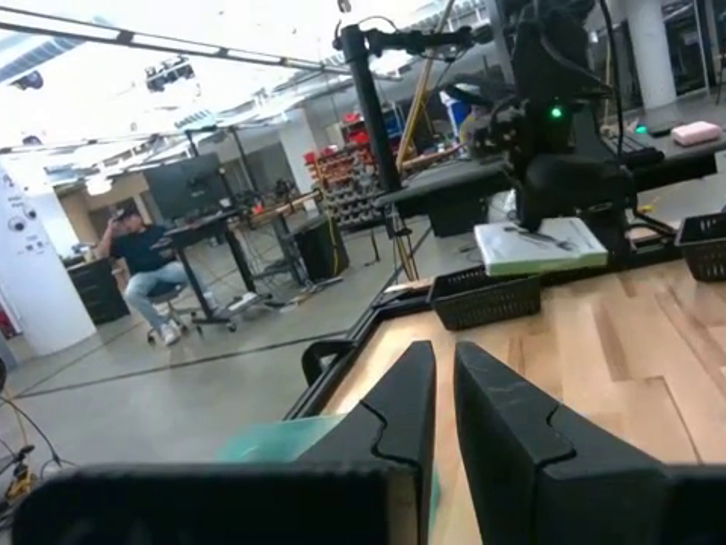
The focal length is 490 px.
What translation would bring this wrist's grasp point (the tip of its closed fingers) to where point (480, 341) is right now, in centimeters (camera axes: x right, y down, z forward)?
(12.7, 6.5, 48.9)

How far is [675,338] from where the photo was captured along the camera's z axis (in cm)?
45.3

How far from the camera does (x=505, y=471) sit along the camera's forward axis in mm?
68

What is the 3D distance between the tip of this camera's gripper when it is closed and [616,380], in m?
0.389

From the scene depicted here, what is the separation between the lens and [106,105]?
496.7 centimetres

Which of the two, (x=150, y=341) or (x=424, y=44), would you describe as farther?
(x=150, y=341)

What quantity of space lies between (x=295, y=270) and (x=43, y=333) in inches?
98.51

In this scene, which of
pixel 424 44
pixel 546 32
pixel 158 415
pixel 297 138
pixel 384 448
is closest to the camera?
pixel 384 448

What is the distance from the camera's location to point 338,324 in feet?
11.428

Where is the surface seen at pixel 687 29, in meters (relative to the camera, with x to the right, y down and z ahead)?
(2.792, -2.093, 3.999)

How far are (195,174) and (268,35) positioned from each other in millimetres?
1869

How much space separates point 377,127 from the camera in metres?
1.130

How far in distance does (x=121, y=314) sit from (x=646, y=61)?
5.754 meters

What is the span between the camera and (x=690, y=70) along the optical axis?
4.101m

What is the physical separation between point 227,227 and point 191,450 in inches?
73.63

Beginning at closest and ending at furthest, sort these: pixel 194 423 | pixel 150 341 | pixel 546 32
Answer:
pixel 546 32 → pixel 194 423 → pixel 150 341

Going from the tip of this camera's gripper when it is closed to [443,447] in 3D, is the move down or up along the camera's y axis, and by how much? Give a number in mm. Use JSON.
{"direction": "down", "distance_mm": 134}

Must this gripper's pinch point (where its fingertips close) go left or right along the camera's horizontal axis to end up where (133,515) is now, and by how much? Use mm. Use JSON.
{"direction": "left", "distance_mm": 35}

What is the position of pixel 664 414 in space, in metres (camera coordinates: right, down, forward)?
(0.236, 0.111, 0.364)

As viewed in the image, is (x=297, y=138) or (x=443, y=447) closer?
(x=443, y=447)

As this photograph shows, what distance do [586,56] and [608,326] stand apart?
284 millimetres

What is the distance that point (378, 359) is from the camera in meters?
0.650

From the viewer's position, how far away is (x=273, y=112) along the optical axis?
5.191 meters

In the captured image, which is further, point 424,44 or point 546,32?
point 424,44

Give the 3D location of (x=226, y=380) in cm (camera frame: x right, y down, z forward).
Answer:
(-85.5, 68.1, 314.0)

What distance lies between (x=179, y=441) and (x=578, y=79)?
2.657 m

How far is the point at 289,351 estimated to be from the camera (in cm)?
327.0
